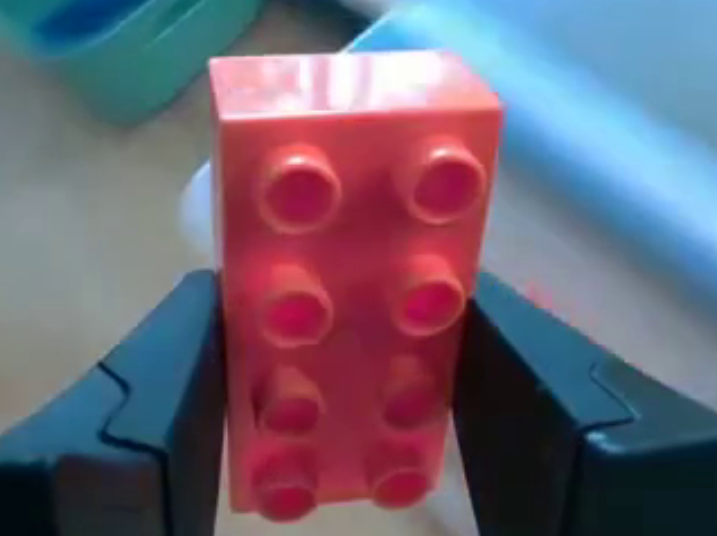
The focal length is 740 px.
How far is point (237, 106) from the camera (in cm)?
8.3
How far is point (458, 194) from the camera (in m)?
0.084
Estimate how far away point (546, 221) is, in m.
0.327
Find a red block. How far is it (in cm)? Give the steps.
Location: (352, 221)
Edge pixels: (222, 291), (474, 279)
Size in the image = sqrt((474 - 222)**2 + (291 - 279)**2) = 252 px
True size ~ 3.1 cm
Depth = focal length * true size / size in the image = 740 * 3.1 / 252 = 9.1 cm
